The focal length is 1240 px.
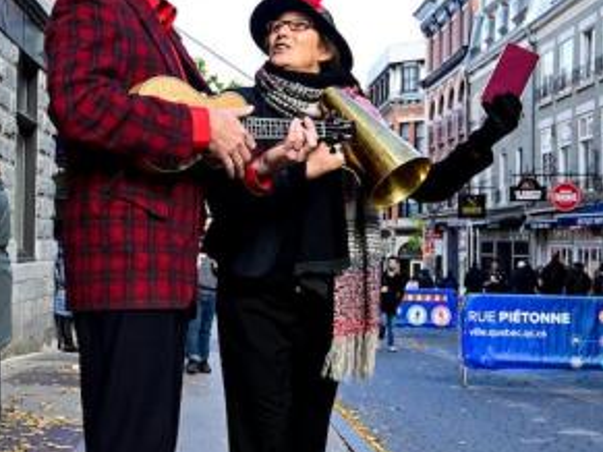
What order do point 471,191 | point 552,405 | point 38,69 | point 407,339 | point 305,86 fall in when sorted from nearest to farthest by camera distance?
point 305,86
point 552,405
point 38,69
point 407,339
point 471,191

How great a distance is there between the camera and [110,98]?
287cm

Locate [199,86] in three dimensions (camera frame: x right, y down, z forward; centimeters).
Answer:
(-28, -38, 342)

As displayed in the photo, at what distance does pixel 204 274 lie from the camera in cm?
1473

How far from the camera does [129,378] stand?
118 inches

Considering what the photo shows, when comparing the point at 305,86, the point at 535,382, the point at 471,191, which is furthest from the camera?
the point at 471,191

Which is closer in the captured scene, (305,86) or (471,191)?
(305,86)

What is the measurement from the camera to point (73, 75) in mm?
2931

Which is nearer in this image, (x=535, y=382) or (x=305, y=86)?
(x=305, y=86)

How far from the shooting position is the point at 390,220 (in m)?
4.19

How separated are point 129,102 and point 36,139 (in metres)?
16.2

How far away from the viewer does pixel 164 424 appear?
3047 mm

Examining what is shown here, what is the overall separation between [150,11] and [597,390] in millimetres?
12137

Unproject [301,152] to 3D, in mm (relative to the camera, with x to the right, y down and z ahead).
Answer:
(0, -176, 2997)

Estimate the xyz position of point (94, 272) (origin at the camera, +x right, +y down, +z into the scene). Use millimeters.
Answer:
(-498, 112, 2988)

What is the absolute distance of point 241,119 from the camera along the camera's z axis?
3158mm

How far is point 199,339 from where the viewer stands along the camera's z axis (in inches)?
556

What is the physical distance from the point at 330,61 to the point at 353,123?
582mm

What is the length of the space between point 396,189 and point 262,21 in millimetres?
757

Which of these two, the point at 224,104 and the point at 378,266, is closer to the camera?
the point at 224,104

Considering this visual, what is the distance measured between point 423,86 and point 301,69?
68.8 metres

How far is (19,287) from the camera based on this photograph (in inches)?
626

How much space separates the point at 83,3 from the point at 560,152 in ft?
143
